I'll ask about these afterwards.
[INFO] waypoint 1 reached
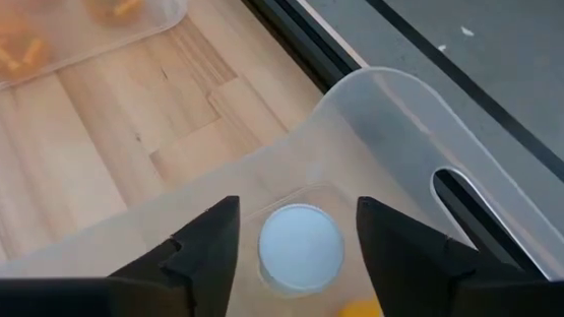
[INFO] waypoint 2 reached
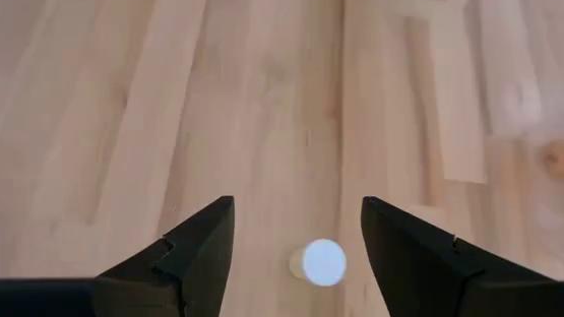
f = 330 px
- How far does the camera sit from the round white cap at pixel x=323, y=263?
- 194 mm
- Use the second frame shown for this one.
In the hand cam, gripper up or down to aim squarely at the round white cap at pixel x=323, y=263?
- down
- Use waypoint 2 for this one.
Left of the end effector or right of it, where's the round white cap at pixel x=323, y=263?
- right
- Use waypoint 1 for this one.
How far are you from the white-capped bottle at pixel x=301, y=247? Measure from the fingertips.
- 16 mm
